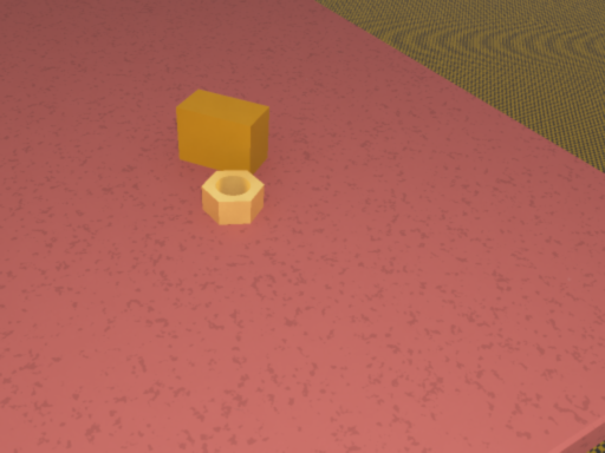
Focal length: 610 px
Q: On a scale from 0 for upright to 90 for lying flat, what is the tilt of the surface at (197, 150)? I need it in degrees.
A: Roughly 0°
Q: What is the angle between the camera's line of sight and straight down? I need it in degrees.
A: Roughly 52°
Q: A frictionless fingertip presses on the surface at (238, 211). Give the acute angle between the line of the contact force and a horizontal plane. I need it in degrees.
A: Roughly 0°
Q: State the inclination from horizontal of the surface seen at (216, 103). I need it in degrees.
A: Roughly 0°
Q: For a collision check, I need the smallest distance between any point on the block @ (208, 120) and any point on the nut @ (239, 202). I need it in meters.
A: Roughly 0.016 m
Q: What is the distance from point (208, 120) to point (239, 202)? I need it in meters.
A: Roughly 0.066 m
